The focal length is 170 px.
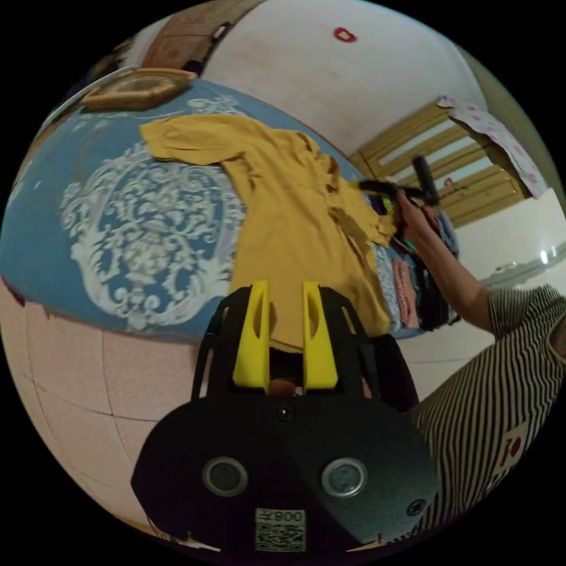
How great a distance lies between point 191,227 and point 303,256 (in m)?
0.27

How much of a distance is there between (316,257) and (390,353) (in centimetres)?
46.2

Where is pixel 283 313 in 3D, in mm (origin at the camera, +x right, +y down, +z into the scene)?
(-4, 51, 336)

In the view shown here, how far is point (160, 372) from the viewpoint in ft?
2.02

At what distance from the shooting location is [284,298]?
0.35m

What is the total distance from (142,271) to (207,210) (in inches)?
6.99

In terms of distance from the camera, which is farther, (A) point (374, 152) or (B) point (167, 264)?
(A) point (374, 152)

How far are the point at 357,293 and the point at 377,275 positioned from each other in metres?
0.20

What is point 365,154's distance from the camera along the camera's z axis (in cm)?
203.7

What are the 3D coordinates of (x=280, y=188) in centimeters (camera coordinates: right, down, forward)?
(-1.3, -28.7, 43.0)

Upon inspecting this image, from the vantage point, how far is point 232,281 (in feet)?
0.96

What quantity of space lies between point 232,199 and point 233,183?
0.05 metres

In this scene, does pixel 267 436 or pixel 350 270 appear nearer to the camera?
pixel 267 436

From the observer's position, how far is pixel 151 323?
21.0cm

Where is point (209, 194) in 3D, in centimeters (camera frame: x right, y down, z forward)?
(-16.8, -20.9, 31.1)

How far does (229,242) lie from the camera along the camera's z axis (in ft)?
1.02

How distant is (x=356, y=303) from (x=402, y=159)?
2.61 metres

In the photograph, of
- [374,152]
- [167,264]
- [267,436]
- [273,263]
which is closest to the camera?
[267,436]

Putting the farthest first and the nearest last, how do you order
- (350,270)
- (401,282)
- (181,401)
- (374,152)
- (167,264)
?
(374,152), (401,282), (181,401), (350,270), (167,264)

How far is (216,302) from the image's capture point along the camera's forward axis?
270 millimetres

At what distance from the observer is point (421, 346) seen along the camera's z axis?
4.388ft

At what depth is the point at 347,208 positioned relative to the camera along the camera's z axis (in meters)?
0.64

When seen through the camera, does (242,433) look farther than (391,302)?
No
